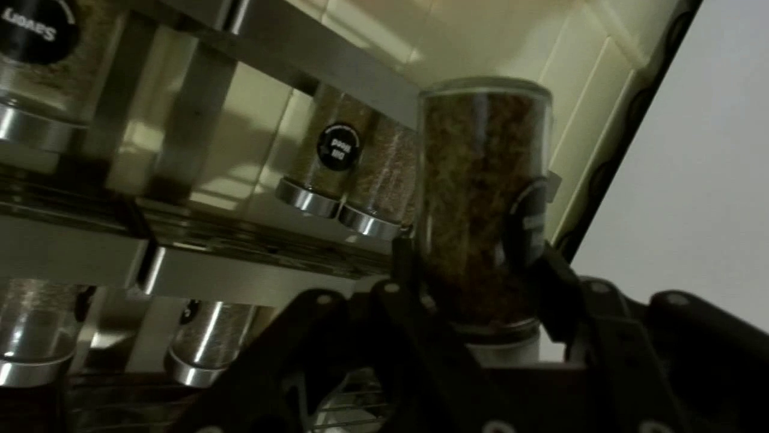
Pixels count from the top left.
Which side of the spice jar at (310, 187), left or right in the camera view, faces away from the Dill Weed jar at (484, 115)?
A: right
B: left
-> B
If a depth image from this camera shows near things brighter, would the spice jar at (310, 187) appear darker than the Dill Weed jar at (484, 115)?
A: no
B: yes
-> B
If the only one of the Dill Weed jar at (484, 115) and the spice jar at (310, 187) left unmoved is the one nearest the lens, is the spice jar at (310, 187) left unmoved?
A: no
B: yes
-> A
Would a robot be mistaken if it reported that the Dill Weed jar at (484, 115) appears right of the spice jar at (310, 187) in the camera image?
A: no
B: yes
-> A
